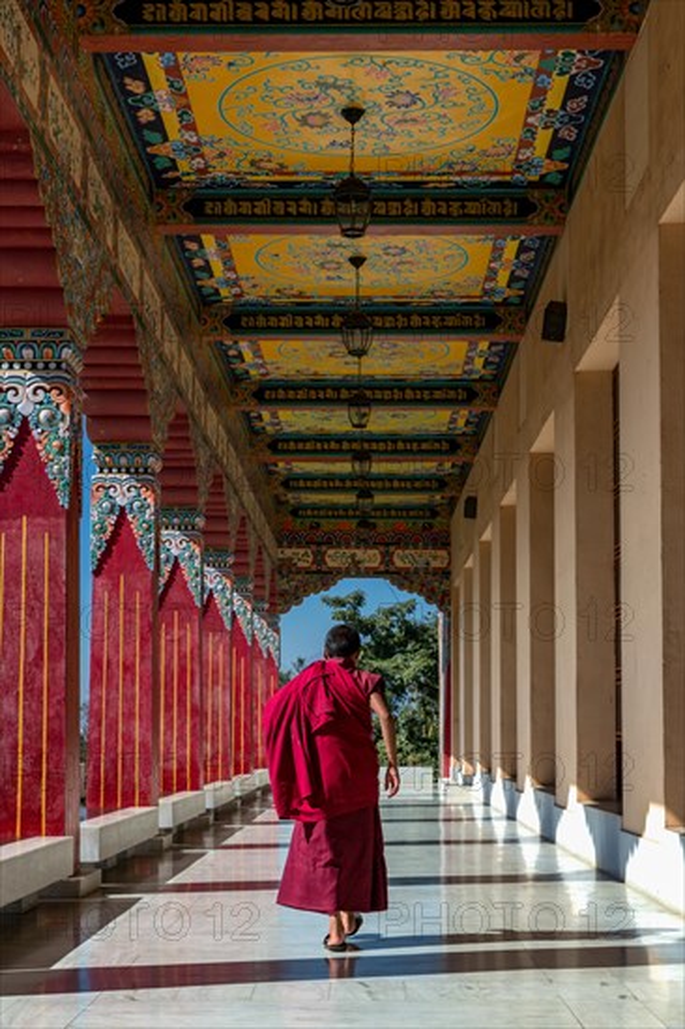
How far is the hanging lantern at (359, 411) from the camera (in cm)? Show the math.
Edge pixels: (359, 387), (359, 429)
True size ~ 40.0 cm
Apparent size = 429 - 387 = 42 px
Focal length ~ 1500 px
Distance from the camera = focal length * true size / apparent size = 1500 * 40.0 / 42 = 1428.6 cm
